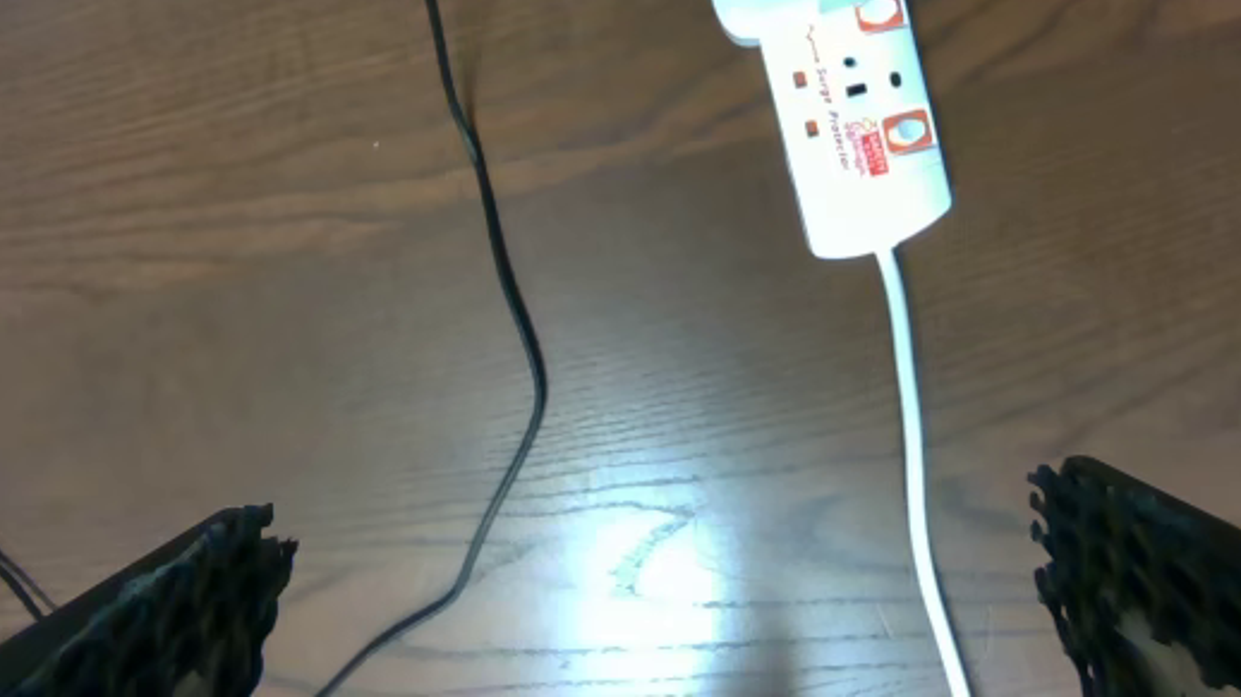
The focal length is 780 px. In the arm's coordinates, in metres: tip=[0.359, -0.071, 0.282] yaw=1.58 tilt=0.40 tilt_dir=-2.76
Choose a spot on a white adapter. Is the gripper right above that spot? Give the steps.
White adapter: at (808, 1)
Spot straight below the gripper: (722, 299)
Offset right in the image: about 0.036 m
Offset up in the image: about 0.126 m
Image right, in the arm's axes = (cos(yaw), sin(yaw)) = (cos(1.58), sin(1.58)) = (-0.009, 1.000)
Image up, in the arm's axes = (-sin(yaw), cos(yaw)) = (-1.000, -0.009)
Move = offset right * image right + offset up * image up = 0.036 * (-0.009, 1.000) + 0.126 * (-1.000, -0.009) = (-0.126, 0.035) m
Target = tip + move = (0.359, -0.071) + (-0.126, 0.035) = (0.233, -0.036) m
Length of the move = sqrt((-0.126)^2 + 0.035^2) = 0.131 m
Lined up (within 0.02 m)? 0.131 >= 0.02, so no
